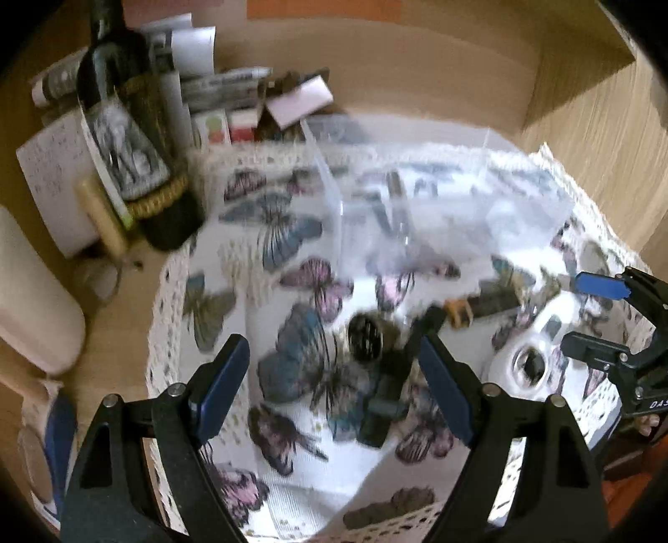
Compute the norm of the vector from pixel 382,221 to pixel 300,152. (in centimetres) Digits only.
16.4
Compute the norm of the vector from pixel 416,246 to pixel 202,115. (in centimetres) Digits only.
22.7
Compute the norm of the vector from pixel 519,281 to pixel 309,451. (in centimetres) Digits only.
22.6
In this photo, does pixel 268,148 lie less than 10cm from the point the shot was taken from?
no
